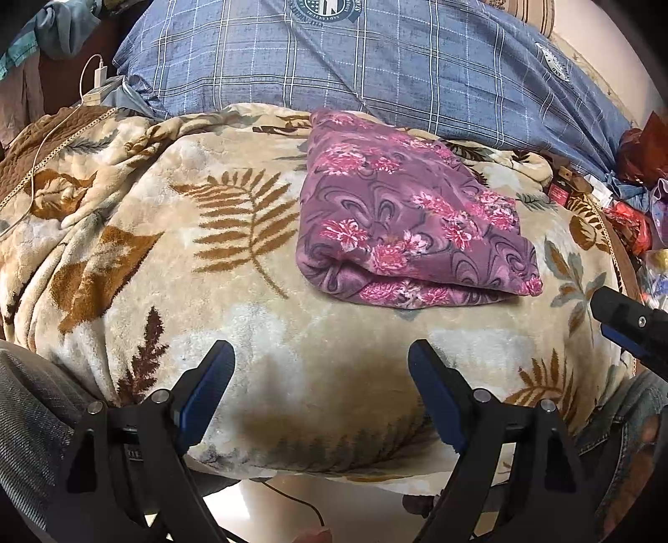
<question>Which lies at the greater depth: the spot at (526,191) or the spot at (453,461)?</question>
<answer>the spot at (526,191)</answer>
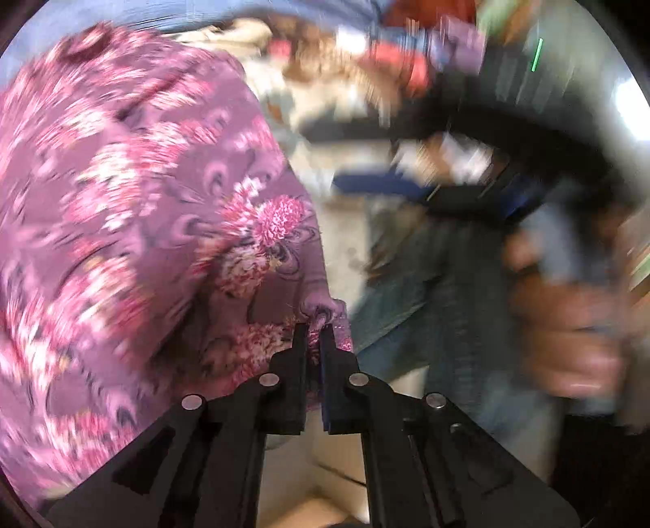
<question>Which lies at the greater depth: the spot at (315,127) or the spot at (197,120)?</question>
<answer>the spot at (197,120)</answer>
